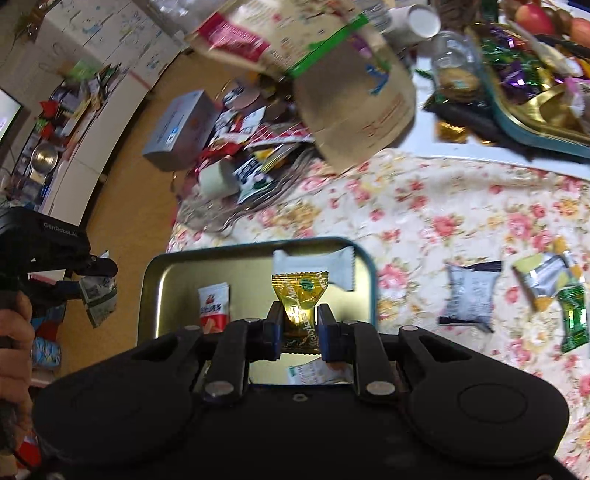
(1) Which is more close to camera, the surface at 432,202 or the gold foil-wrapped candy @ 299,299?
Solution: the gold foil-wrapped candy @ 299,299
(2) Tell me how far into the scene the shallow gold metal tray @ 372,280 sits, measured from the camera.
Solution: 23.9 centimetres
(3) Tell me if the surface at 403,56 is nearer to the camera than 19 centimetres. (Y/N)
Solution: N
